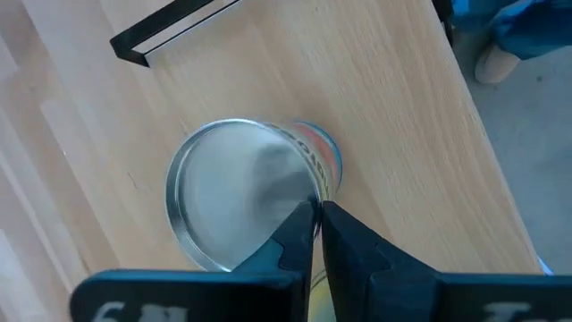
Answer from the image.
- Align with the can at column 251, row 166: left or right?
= left
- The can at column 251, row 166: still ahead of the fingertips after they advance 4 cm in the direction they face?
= nope
